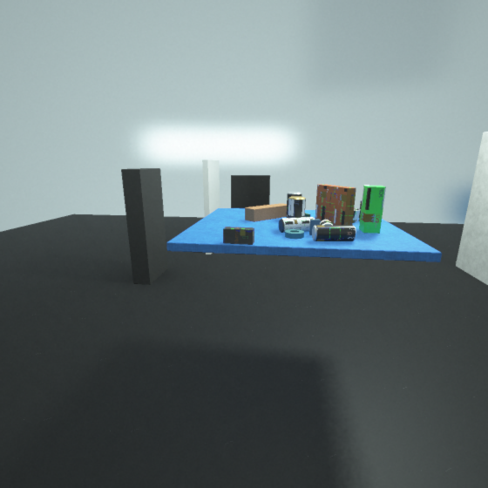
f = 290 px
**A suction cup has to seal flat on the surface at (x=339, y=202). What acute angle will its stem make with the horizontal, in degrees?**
0°

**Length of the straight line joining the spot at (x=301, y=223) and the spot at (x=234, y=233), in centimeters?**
28.7 cm

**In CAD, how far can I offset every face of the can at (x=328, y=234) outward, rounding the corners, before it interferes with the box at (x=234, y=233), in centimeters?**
19.6 cm

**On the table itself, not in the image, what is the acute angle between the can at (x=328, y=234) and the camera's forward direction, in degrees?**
90°

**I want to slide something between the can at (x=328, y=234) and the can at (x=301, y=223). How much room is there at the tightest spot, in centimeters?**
8.9 cm

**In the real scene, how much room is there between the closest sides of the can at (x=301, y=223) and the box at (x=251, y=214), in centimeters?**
19.8 cm

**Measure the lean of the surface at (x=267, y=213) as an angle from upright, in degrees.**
1°

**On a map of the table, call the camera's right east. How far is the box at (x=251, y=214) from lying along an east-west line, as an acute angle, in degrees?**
39°

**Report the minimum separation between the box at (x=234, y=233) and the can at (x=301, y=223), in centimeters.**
15.7 cm

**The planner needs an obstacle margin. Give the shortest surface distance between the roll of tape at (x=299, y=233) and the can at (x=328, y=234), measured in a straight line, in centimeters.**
3.1 cm

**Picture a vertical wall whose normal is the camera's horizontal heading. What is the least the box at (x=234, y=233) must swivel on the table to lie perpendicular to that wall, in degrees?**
80°

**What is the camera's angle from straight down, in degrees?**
75°

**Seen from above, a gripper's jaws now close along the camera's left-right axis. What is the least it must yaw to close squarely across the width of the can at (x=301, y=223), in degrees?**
76°

